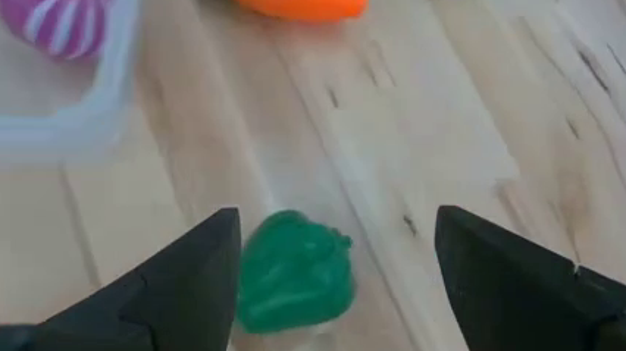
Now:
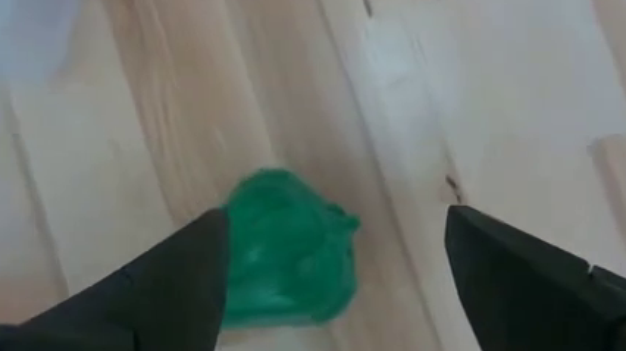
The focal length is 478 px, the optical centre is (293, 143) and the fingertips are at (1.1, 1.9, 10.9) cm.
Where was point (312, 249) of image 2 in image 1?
[320, 263]
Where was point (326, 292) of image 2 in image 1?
[333, 297]
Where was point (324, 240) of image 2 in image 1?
[328, 256]
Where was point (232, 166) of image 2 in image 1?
[246, 216]
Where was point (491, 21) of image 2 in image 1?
[416, 109]
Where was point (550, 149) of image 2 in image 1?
[467, 190]
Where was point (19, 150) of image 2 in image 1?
[72, 212]
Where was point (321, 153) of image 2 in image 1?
[311, 201]
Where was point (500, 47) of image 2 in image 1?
[424, 125]
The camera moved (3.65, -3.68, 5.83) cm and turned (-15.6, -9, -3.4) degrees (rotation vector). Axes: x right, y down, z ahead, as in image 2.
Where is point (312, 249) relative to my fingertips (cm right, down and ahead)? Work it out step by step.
In image 1: (320, 263)
Lens distortion: small
Corrected for the turn = (320, 263) rotated by (15.6, 9, 3.4) degrees = (392, 135)
Disparity in y = 135 − 249 = -114 px
Pixels from centre = 135 − 143 = -8 px
Depth = (focal length × move down − pixels from centre × move ahead) ÷ disparity = (478 × (-3.68) − (-8) × 5.83) ÷ (-114) = (-1759.04 − (-46.64)) ÷ (-114) = -1712.4 ÷ (-114) = 15.0 cm
Right of the camera = (x − centre x) × depth ÷ focal length = (312 − 293) × 15.0 ÷ 478 = 0.6 cm
Down from the camera = (y − centre y) × depth ÷ focal length = (249 − 143) × 15.0 ÷ 478 = 3.3 cm
Offset = (right, down, depth) − fingertips = (0.6, 3.3, 15.0) − (1.1, 1.9, 10.9) = (-0.5, 1.4, 4.1) cm
Between the fingers? no
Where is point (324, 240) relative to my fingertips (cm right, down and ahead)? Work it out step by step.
In image 1: (328, 256)
Lens distortion: small
Corrected for the turn = (328, 256) rotated by (15.6, 9, 3.4) degrees = (400, 129)
Disparity in y = 129 − 240 = -111 px
Pixels from centre = 129 − 143 = -14 px
Depth = (focal length × move down − pixels from centre × move ahead) ÷ disparity = (478 × (-3.68) − (-14) × 5.83) ÷ (-111) = (-1759.04 − (-81.62)) ÷ (-111) = -1677.42 ÷ (-111) = 15.1 cm
Right of the camera = (x − centre x) × depth ÷ focal length = (324 − 293) × 15.1 ÷ 478 = 1.0 cm
Down from the camera = (y − centre y) × depth ÷ focal length = (240 − 143) × 15.1 ÷ 478 = 3.1 cm
Offset = (right, down, depth) − fingertips = (1.0, 3.1, 15.1) − (1.1, 1.9, 10.9) = (-0.1, 1.2, 4.2) cm
Between the fingers? no
